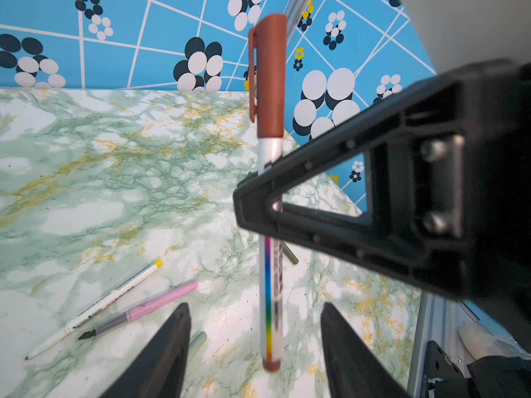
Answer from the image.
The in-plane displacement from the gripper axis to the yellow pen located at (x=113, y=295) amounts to 14.7 centimeters to the left and 11.6 centimeters down.
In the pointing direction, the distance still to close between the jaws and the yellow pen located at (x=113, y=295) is 10.3 centimeters.
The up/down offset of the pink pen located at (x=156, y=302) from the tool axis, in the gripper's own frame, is 13.7 centimeters down.
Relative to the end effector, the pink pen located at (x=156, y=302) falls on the left.
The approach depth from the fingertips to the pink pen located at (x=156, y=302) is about 11.2 centimeters.
